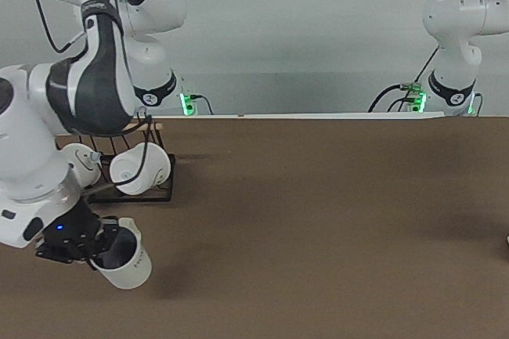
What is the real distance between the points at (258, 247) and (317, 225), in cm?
13.9
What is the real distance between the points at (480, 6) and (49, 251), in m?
1.025
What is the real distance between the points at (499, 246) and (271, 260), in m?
0.488
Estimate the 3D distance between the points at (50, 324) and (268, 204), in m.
0.491
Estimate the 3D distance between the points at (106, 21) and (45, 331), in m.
0.590
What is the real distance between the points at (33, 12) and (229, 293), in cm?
133.3
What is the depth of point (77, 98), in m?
0.600
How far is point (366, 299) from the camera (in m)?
0.954
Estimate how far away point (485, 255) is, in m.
1.016
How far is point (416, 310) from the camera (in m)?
0.942
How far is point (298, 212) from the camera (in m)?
1.074
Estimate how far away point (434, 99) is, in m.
1.341
